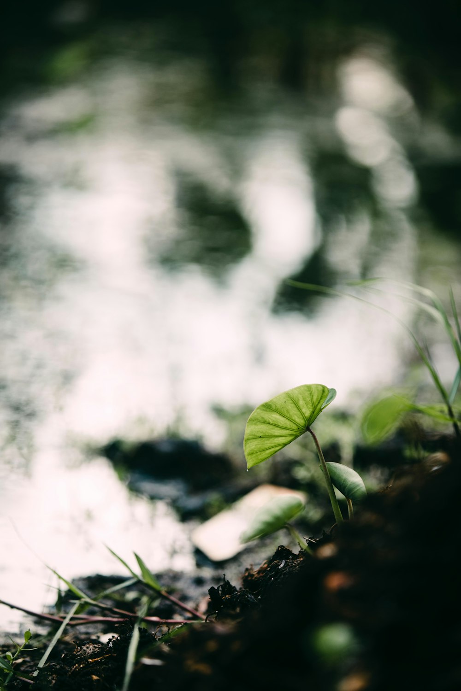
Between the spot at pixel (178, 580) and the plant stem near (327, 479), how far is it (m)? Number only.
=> 0.209
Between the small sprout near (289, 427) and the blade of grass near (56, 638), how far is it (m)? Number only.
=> 0.187
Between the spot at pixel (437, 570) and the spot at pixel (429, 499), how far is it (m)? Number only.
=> 0.031
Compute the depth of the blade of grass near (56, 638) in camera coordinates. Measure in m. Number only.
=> 0.393
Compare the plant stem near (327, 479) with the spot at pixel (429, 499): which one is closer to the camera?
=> spot at pixel (429, 499)
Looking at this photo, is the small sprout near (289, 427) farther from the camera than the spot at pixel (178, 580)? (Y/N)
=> N.
